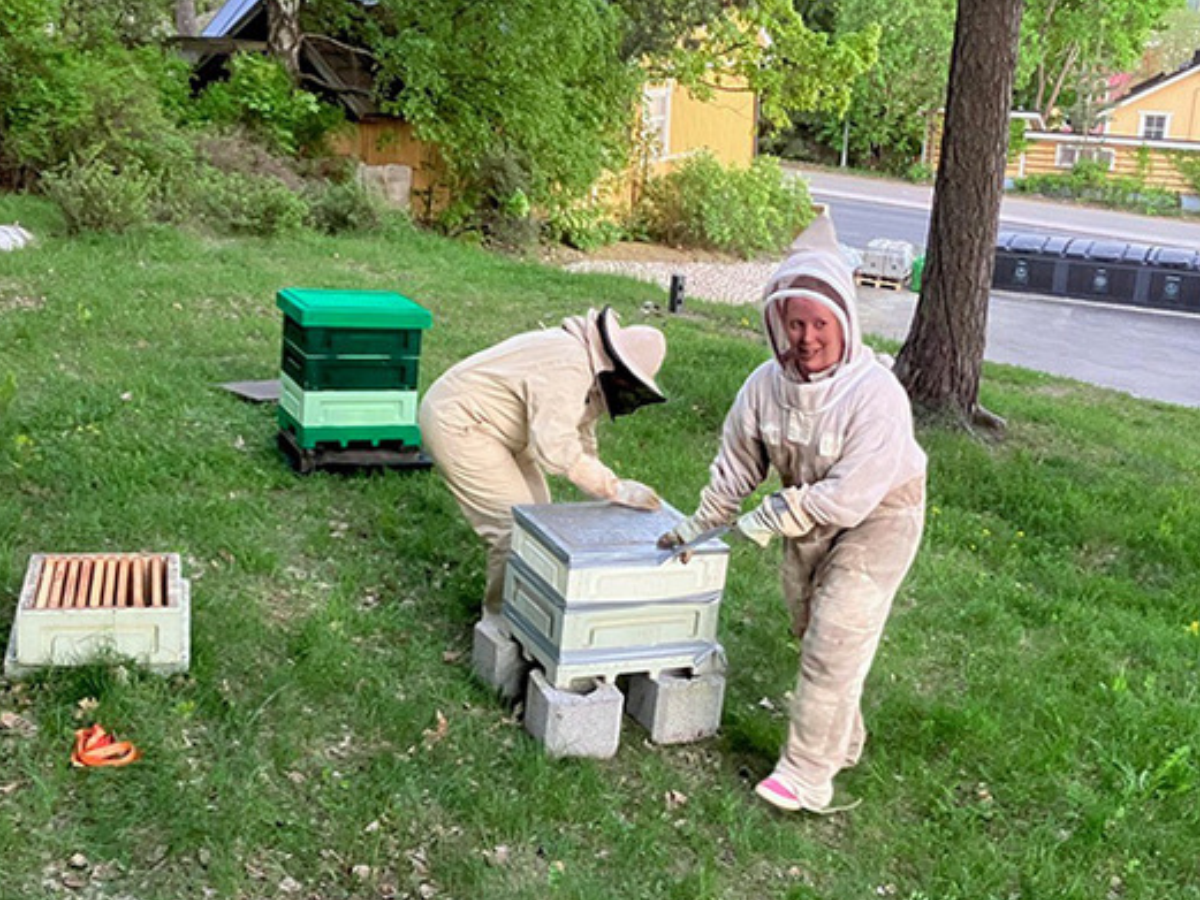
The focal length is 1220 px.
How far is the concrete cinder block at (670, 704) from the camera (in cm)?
462.1
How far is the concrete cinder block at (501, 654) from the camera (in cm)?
476.2
